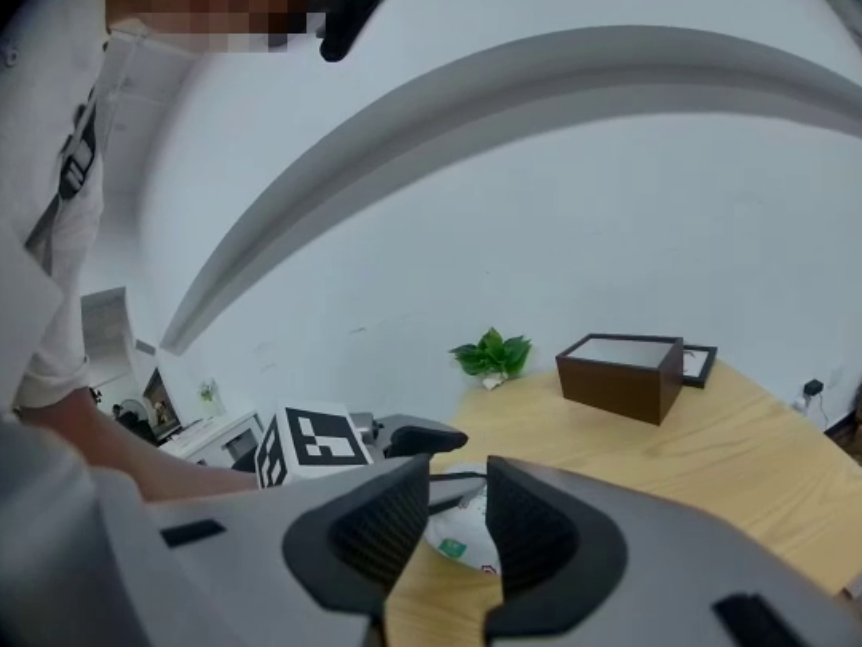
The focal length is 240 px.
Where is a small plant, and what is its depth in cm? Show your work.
Pixel: (494, 358)
Endpoints: (466, 372), (527, 340)
Size in pixels = √((527 − 466)² + (372 − 340)²) = 69 px
True size ≈ 18.7 cm
Depth = focal length × true size ÷ size in pixels = 240 × 18.7 ÷ 69 = 65.0 cm
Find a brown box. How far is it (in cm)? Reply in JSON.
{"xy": [629, 381], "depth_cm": 33.2}
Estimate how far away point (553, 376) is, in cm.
59.1
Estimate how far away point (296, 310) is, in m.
0.83
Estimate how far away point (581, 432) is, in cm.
36.9
